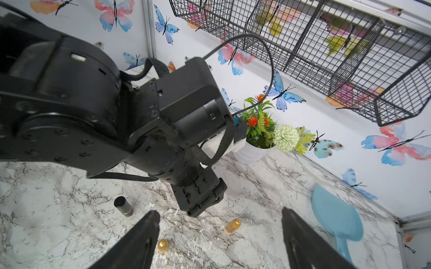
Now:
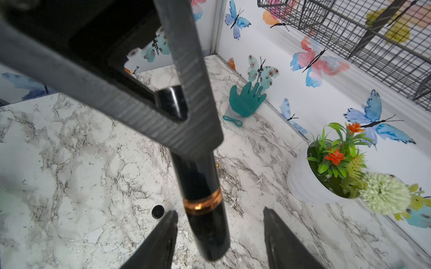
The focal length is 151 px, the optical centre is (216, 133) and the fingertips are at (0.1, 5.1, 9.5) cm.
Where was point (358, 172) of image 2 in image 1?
[267, 127]
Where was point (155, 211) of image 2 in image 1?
[116, 202]
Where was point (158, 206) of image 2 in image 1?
[119, 198]
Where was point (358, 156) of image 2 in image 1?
[268, 117]
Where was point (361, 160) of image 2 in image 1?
[270, 119]
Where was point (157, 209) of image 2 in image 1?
[118, 200]
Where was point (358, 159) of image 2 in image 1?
[268, 119]
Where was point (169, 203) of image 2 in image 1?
[133, 198]
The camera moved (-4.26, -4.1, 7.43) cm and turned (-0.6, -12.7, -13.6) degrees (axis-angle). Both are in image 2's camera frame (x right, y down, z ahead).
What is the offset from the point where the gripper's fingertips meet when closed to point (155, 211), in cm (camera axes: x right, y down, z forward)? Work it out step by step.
In image 1: (116, 202)
Lens distortion: small
With the camera's turn undone = (116, 202) rotated by (0.6, 12.7, 13.6) degrees = (148, 174)
Shift in y = 174 - 211 = -37 px
Pixels from centre = 174 - 133 = 41 px
Depth = (focal length · move down - pixels from centre · move ahead) / shift = (151 · (-4.1) - 41 · 7.43) / (-37) = (-619.1 - 304.63) / (-37) = -923.73 / (-37) = 25.0 cm
Right of the camera ≈ -10.2 cm
Down from the camera ≈ 12.1 cm
Offset = (right, down, depth) - fingertips = (-10.2, 12.1, 25.0) - (0.1, 5.1, 9.5) = (-10.3, 7.0, 15.5) cm
Between the fingers? no
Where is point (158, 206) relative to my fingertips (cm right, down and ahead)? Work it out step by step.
In image 1: (119, 198)
Lens distortion: small
With the camera's turn undone = (119, 198) rotated by (0.6, 12.7, 13.6) degrees = (151, 171)
Shift in y = 171 - 206 = -35 px
Pixels from centre = 171 - 133 = 38 px
Depth = (focal length · move down - pixels from centre · move ahead) / shift = (151 · (-4.1) - 38 · 7.43) / (-35) = (-619.1 - 282.34) / (-35) = -901.44 / (-35) = 25.8 cm
Right of the camera ≈ -9.9 cm
Down from the camera ≈ 11.6 cm
Offset = (right, down, depth) - fingertips = (-9.9, 11.6, 25.8) - (0.1, 5.1, 9.5) = (-10.0, 6.5, 16.3) cm
Between the fingers? no
